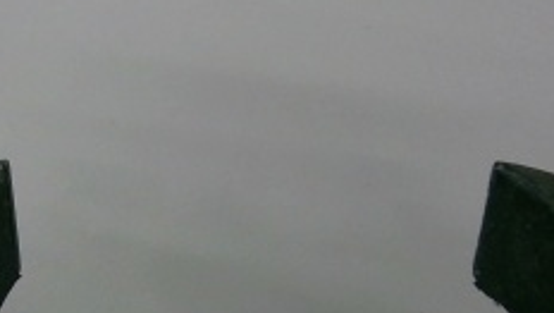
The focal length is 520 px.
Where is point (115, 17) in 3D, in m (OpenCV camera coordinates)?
(-0.058, -0.050, 0.179)

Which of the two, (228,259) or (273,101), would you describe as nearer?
(228,259)

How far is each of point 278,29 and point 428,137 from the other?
2.47 inches

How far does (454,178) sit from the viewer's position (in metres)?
0.156

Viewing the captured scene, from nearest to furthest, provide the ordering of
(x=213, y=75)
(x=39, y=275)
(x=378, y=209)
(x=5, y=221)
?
1. (x=5, y=221)
2. (x=39, y=275)
3. (x=378, y=209)
4. (x=213, y=75)

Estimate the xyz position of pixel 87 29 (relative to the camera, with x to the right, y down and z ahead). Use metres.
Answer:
(-0.067, -0.045, 0.174)

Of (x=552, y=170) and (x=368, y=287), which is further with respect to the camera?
(x=552, y=170)

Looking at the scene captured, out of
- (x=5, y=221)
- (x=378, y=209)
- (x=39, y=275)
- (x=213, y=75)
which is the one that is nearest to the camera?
(x=5, y=221)

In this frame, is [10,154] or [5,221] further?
[10,154]

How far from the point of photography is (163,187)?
0.141 meters

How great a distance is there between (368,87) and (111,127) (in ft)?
0.273

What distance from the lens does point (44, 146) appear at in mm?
144

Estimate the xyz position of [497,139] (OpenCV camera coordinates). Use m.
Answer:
(0.065, -0.005, 0.166)

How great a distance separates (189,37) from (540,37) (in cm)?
12.4

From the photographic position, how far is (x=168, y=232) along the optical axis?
134mm

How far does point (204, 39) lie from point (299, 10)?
1.51 inches

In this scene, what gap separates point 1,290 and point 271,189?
79mm

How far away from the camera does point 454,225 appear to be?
147 millimetres

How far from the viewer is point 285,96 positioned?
16.6cm

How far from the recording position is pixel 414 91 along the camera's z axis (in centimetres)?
17.4

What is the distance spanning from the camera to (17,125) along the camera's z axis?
0.482 feet

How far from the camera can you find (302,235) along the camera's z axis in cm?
13.9
